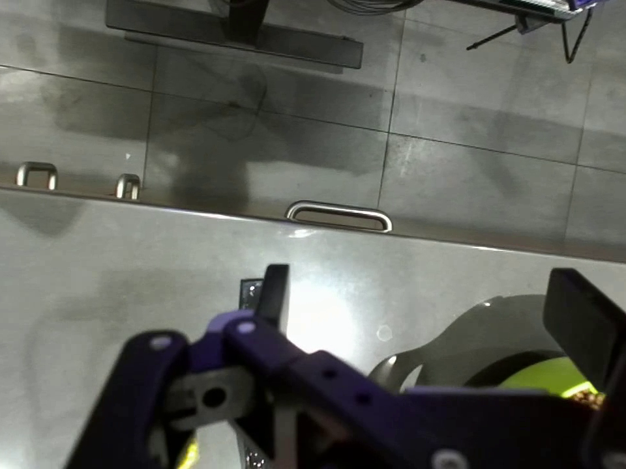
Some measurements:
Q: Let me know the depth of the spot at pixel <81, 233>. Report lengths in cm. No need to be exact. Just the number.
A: 30
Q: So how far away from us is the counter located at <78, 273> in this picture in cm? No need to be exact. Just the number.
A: 30
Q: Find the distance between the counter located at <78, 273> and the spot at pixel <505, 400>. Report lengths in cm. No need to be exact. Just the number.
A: 28
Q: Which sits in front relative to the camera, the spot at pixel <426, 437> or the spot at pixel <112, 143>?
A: spot at pixel <426, 437>
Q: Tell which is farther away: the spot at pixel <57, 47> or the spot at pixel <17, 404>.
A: spot at pixel <57, 47>
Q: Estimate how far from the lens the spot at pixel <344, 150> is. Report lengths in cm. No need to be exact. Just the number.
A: 126
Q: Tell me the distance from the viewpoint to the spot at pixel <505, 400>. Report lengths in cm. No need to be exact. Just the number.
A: 9
